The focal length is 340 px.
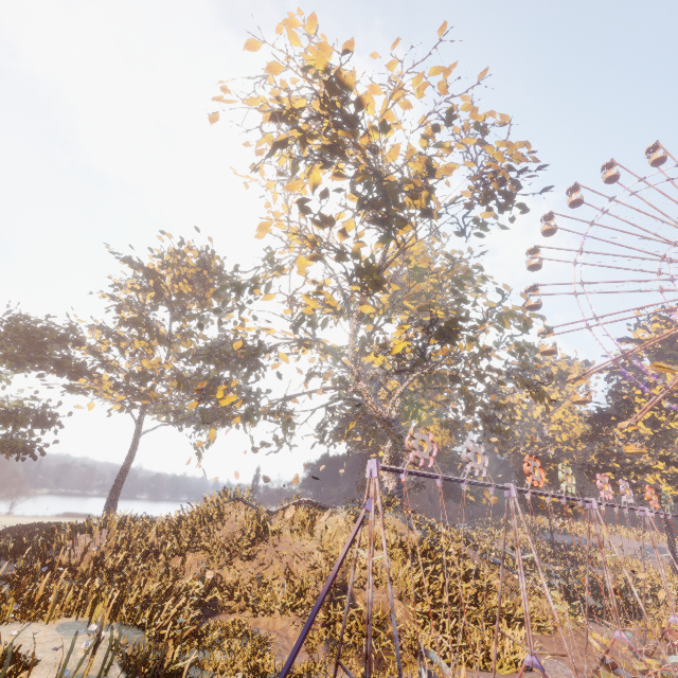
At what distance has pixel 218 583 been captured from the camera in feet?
55.3

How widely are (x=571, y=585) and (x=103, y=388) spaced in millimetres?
46572

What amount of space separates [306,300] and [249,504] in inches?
572

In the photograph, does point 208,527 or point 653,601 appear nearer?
point 208,527

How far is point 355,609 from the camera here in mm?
14117

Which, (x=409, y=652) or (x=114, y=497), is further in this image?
(x=114, y=497)

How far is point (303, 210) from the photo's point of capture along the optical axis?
1838 cm

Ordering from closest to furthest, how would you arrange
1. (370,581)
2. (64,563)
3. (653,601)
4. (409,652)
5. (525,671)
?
(370,581) < (409,652) < (525,671) < (64,563) < (653,601)

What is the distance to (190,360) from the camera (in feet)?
121

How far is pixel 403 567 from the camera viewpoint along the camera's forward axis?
16.5m

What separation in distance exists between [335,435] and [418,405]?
2341cm

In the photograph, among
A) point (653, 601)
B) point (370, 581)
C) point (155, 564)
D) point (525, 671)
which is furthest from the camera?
point (653, 601)

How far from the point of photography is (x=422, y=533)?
17.8 m

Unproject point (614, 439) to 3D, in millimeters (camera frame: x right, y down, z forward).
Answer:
(33148, 12025, 40719)

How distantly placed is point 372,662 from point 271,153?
2231cm

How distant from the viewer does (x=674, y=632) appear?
16.0m

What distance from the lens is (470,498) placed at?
51.8 m

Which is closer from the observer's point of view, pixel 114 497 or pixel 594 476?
pixel 114 497

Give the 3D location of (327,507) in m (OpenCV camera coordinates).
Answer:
(-0.80, 12.14, 24.36)

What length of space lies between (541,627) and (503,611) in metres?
3.00

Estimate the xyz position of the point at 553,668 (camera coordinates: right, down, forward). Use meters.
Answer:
(8.46, 13.01, 13.37)

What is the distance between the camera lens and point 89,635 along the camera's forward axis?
10.2 m

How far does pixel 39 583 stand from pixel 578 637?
2533cm
